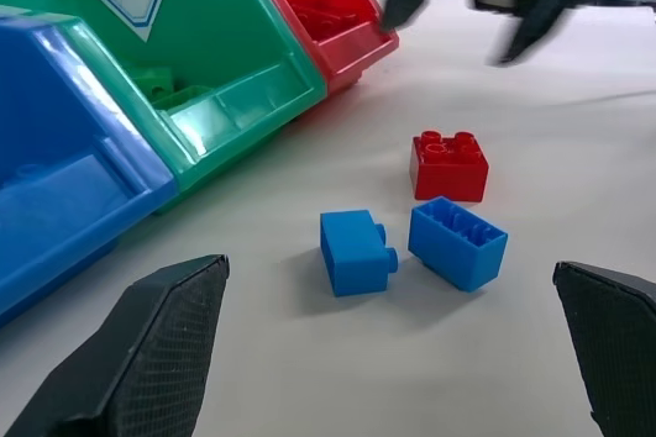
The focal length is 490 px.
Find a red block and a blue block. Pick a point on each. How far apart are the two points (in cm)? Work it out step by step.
Red block: pixel (449, 168), depth ≈ 22.1 cm
Blue block: pixel (451, 240), depth ≈ 17.1 cm
Difference across the image ≈ 3.4 cm
Depth difference = 22.1 - 17.1 = 5.0 cm
Total distance = sqrt(difference across the image^2 + depth difference^2) = sqrt(3.4^2 + 5.0^2) = 6.0 cm
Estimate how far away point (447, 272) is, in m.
0.179
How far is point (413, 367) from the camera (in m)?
0.150
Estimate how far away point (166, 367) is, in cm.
6.9
